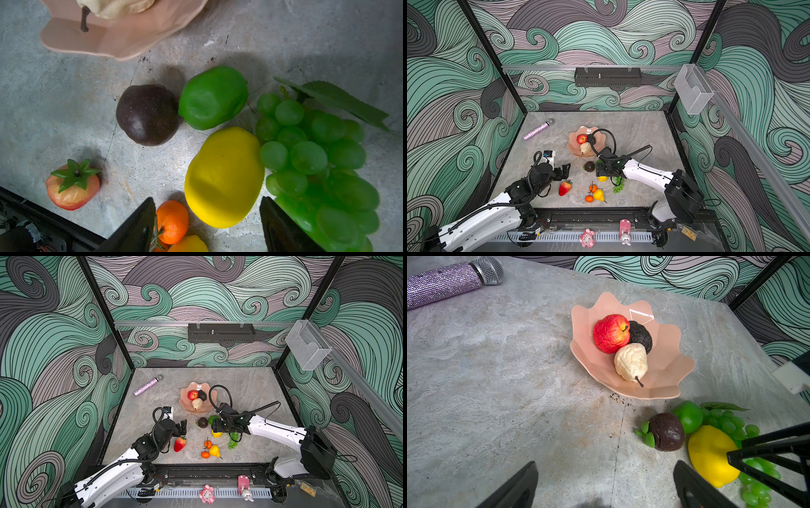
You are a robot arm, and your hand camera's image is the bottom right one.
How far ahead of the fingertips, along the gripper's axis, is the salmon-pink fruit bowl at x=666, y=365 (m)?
0.236 m

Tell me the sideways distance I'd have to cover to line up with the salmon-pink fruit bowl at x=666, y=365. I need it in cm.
right by 13.9 cm

